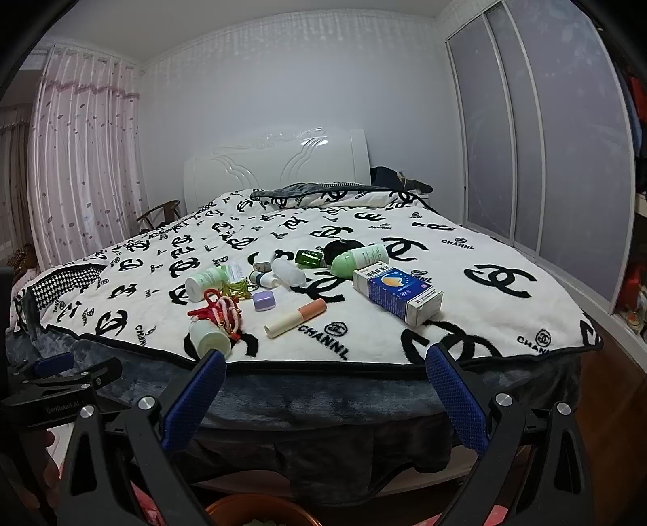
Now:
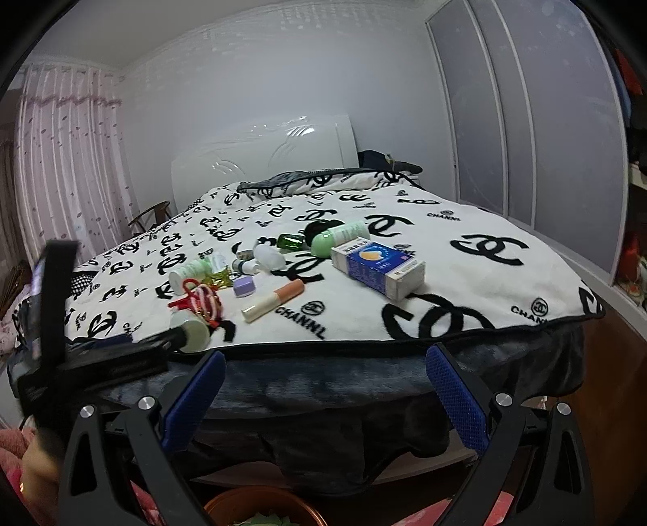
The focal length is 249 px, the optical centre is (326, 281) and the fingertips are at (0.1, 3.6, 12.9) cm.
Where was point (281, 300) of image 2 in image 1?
[304, 318]
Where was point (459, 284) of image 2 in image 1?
[471, 313]
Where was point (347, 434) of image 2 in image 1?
[357, 449]
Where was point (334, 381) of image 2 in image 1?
[355, 400]
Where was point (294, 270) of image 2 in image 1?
[314, 288]
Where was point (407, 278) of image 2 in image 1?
[426, 306]
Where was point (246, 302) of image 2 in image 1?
[267, 317]
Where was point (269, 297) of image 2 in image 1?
[292, 315]
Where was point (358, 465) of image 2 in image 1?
[363, 478]
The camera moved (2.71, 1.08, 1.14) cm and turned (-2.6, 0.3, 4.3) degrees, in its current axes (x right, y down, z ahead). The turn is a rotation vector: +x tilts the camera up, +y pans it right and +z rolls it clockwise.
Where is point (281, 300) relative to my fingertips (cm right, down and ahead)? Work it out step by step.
Match in image 1: (304, 318)
Lens distortion: small
With the camera's turn undone = (304, 318) rotated by (2.6, -0.3, -4.3) degrees = (305, 308)
Disparity in x = 305 - 281 = 24 px
Pixels from centre = 305 - 326 = -21 px
Depth = (focal length * move right - pixels from centre * move ahead) / disparity = (249 * 2.71 - (-21) * 1.14) / 24 = (674.79 - (-23.94)) / 24 = 698.73 / 24 = 29.1 cm
Right of the camera = (x - centre x) * depth / focal length = (281 - 326) * 29.1 / 249 = -5.3 cm
Down from the camera = (y - centre y) * depth / focal length = (300 - 281) * 29.1 / 249 = 2.2 cm
Offset = (right, down, depth) - fingertips = (-5.3, 2.2, 29.1) - (0.1, 3.6, 12.9) = (-5.4, -1.4, 16.2) cm
Would the fingertips close on that exact spot? no
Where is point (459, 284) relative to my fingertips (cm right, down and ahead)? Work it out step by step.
Match in image 1: (471, 313)
Lens distortion: too large to triangulate
Depth by eye ~ 26.4 cm
Right of the camera ~ 15.7 cm
Down from the camera ~ 0.4 cm
Offset = (right, down, depth) - fingertips = (15.7, 0.4, 26.4) - (0.1, 3.6, 12.9) = (15.6, -3.2, 13.5) cm
Would the fingertips close on that exact spot? no
